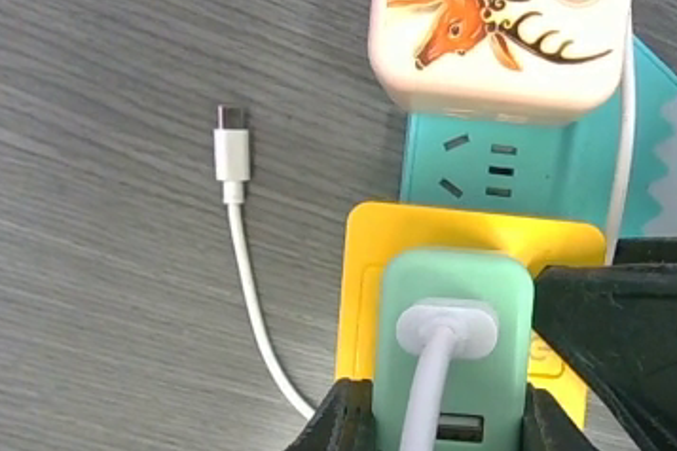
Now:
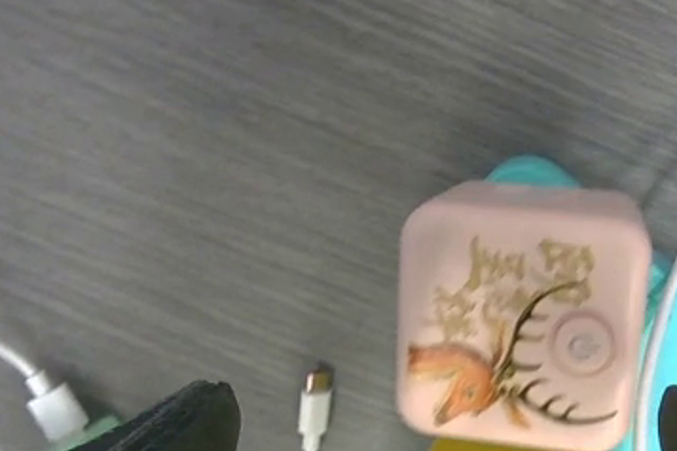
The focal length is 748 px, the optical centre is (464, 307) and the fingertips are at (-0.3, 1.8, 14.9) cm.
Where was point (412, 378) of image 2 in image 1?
[392, 12]
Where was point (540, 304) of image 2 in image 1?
out of view
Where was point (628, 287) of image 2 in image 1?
out of view
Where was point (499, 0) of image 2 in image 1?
out of view
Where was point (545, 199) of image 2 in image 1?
out of view
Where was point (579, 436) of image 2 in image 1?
[572, 80]
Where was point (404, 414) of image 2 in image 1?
[381, 61]
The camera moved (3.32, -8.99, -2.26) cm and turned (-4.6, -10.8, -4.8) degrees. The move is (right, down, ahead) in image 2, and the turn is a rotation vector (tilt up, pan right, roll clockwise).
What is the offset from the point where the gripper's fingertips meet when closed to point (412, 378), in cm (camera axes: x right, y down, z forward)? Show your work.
Same point in image 1: (392, 12)
Lens distortion: small
With the camera's turn undone = (392, 12) rotated by (4.6, 10.8, 4.8) degrees = (562, -60)
Parallax in y = -60 - 378 = -438 px
Pixels from centre = -60 - 307 = -367 px
Depth = (focal length * move down - pixels from centre * move ahead) / parallax = (748 * (-8.99) - (-367) * (-2.26)) / (-438) = (-6724.52 - 829.42) / (-438) = -7553.94 / (-438) = 17.2 cm
Right of the camera = (x - centre x) * depth / focal length = (412 - 464) * 17.2 / 748 = -1.2 cm
Down from the camera = (y - centre y) * depth / focal length = (378 - 307) * 17.2 / 748 = 1.6 cm
From the fingertips = (right, down, depth) - fingertips = (-1.2, 1.6, 17.2) - (-0.3, 1.8, 14.9) = (-0.9, -0.2, 2.3) cm
Between the fingers? no
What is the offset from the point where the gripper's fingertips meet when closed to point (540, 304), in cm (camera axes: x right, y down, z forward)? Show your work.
Same point in image 1: out of view, so can't triangulate
Depth ≈ 16.6 cm
Right of the camera = (x - centre x) * depth / focal length = (540 - 464) * 16.6 / 748 = 1.7 cm
Down from the camera = (y - centre y) * depth / focal length = (304 - 307) * 16.6 / 748 = -0.1 cm
From the fingertips = (right, down, depth) - fingertips = (1.7, -0.1, 16.6) - (-0.3, 1.8, 14.9) = (2.0, -1.9, 1.7) cm
Between the fingers? no
